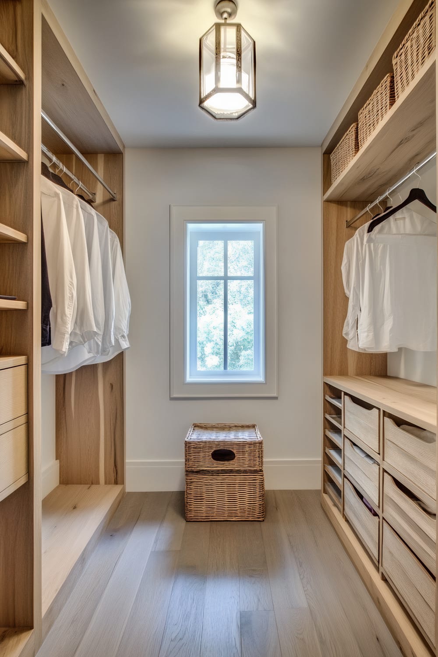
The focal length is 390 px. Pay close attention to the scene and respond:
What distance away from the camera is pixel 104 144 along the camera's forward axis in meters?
2.56

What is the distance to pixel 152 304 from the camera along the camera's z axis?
2768mm

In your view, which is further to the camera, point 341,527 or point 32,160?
point 341,527

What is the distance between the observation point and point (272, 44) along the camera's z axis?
5.70 ft

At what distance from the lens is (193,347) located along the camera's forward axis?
9.65 ft

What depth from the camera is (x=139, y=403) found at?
2.77 m

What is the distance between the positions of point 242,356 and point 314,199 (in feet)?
4.09

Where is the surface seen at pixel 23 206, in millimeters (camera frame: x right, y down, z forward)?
(-675, -422, 1353)

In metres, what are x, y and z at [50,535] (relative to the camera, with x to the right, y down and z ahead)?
(-0.86, 1.05, 1.99)

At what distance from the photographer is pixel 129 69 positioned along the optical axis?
6.27ft

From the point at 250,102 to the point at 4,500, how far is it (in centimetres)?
176

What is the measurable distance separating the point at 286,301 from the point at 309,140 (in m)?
1.10

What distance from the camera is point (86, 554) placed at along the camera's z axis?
1.91 meters

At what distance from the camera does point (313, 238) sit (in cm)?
276

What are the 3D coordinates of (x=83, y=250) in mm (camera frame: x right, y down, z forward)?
(-648, -372, 1861)

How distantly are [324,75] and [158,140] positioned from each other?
1.15 m

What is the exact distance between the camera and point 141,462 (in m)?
2.75

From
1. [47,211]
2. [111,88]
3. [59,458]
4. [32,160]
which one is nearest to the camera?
[32,160]

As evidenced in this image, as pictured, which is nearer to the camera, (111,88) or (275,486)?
(111,88)

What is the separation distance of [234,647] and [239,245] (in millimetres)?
2370

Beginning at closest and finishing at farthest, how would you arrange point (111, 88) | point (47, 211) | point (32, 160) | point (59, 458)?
point (32, 160)
point (47, 211)
point (111, 88)
point (59, 458)

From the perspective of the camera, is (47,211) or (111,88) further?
(111,88)

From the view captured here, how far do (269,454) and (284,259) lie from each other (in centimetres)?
139
